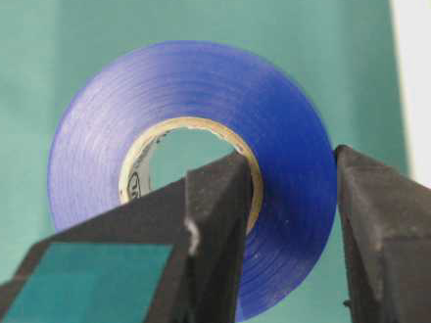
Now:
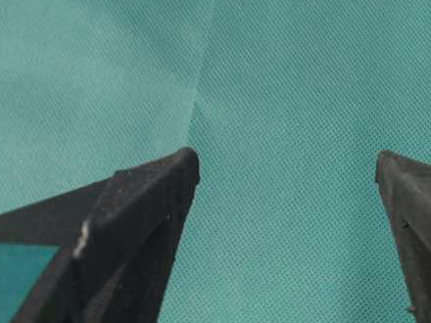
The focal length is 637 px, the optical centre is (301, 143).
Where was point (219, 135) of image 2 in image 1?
hidden
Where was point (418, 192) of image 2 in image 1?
on the gripper
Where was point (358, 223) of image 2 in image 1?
hidden
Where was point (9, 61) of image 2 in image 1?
out of view
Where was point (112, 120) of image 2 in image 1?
out of view
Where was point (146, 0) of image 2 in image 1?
out of view
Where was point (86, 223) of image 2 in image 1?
on the gripper
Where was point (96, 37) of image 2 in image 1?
out of view
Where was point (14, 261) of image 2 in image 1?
on the gripper
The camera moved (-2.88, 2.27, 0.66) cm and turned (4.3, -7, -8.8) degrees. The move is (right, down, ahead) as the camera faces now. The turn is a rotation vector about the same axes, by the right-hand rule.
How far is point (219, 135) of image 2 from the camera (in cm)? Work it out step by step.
Match in image 1: hidden, so can't triangulate
Depth ≈ 24.0 cm
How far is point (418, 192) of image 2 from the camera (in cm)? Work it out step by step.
Match in image 1: it moves with the camera, so can't triangulate
Depth ≈ 12.3 cm
